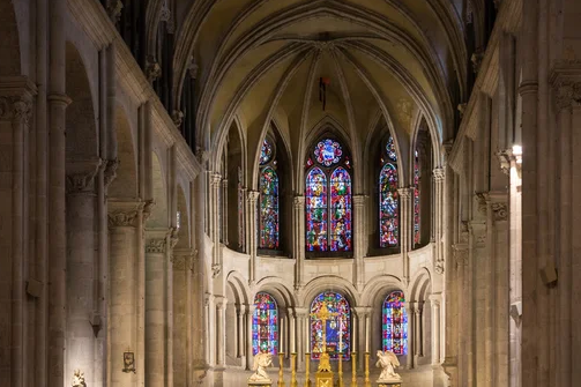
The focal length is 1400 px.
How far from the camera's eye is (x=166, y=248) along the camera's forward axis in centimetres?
3937

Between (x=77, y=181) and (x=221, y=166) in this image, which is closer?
(x=77, y=181)

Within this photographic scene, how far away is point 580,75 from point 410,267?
31.6 metres

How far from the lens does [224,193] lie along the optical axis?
176 feet

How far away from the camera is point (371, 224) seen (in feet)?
186

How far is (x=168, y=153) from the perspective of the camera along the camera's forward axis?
39.8m

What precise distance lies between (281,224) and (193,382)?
14186mm

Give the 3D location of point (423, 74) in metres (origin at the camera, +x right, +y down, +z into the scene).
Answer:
(4.53, -4.06, 47.80)

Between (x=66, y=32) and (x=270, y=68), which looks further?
(x=270, y=68)

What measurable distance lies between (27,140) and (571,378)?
947 centimetres

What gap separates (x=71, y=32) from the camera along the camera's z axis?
2627 centimetres

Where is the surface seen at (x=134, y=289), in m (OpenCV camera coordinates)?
(-3.72, 2.29, 33.60)

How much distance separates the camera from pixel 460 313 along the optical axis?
4207 cm

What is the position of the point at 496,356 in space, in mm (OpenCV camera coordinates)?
(4826, 3823, 32917)

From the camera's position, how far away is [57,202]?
939 inches

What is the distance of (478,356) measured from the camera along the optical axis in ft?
120

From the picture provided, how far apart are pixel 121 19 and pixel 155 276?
8.31m

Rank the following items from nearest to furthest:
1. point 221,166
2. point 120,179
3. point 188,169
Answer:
point 120,179, point 188,169, point 221,166

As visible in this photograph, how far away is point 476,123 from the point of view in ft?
120

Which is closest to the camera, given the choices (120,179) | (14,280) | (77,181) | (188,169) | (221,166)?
(14,280)

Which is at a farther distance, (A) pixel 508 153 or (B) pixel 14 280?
(A) pixel 508 153

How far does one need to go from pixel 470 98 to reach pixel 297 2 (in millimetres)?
10591

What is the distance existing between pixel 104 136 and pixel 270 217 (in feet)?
92.2
